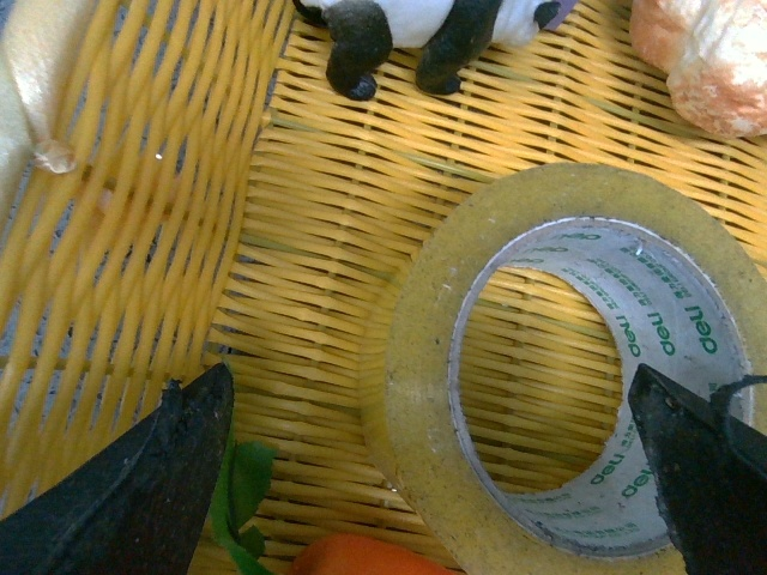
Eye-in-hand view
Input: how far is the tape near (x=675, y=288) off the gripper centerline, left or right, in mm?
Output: Something like 71 mm right.
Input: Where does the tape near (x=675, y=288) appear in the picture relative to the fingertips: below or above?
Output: In the picture, the tape near (x=675, y=288) is above the fingertips.
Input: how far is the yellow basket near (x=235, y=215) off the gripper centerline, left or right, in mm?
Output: Something like 57 mm left.
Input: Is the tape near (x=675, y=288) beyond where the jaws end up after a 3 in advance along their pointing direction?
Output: No
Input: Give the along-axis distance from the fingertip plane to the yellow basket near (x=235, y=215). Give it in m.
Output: 0.065 m from the fingertips.
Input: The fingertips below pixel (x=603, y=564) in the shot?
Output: No.
